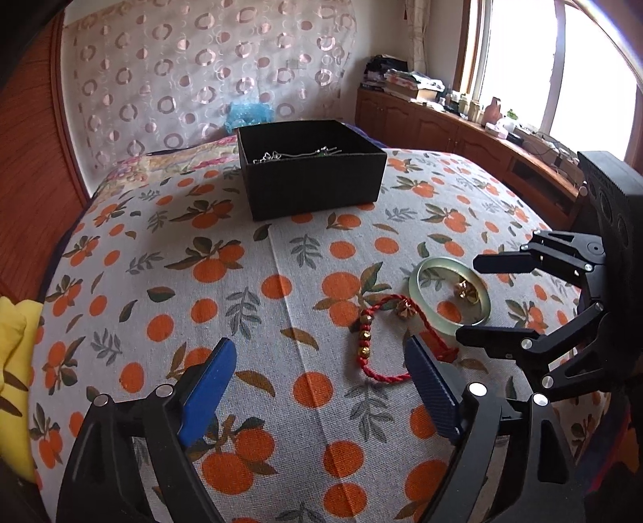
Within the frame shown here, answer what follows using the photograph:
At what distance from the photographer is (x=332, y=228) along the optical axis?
0.696 feet

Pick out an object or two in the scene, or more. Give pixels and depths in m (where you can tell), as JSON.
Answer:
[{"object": "black box", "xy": [310, 169], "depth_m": 0.189}, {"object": "red cord bracelet", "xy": [378, 342]}, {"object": "orange-print cloth", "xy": [281, 258], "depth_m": 0.186}]

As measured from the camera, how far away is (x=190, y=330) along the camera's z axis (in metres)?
0.139

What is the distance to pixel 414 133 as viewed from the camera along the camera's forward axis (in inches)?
56.58

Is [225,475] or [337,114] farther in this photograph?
[337,114]

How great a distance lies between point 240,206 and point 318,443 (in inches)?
8.26

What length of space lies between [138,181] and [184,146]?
38.96 inches

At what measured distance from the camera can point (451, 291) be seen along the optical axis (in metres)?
0.174

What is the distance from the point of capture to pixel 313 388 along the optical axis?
124 millimetres

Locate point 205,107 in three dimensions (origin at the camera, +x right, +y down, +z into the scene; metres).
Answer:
(-0.880, -1.271, 1.428)

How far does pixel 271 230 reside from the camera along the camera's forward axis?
0.674ft

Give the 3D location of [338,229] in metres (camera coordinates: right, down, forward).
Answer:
(0.016, -0.038, 0.212)

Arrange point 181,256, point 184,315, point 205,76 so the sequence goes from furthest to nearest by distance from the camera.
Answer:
1. point 205,76
2. point 181,256
3. point 184,315

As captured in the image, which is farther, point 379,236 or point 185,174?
point 185,174

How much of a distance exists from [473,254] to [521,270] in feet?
0.190

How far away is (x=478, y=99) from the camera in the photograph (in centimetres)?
129.4

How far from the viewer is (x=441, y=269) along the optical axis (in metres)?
0.189

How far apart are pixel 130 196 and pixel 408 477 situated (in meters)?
0.397
